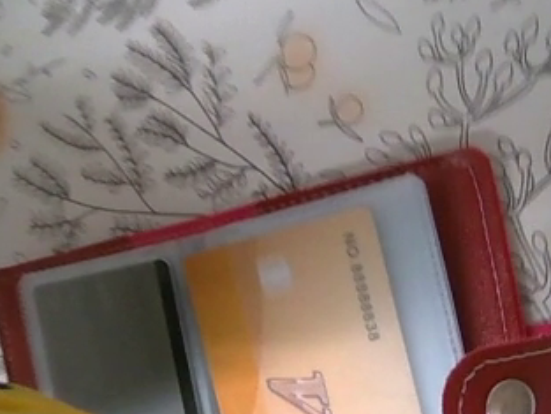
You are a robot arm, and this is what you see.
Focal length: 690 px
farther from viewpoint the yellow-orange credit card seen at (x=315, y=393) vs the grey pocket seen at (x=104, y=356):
the grey pocket
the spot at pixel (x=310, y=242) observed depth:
16.2 cm
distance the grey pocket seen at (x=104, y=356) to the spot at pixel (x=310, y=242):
7.4 cm
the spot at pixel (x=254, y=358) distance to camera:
16.9 cm
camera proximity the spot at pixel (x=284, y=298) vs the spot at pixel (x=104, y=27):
the spot at pixel (x=284, y=298)
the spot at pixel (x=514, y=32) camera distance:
15.1 cm
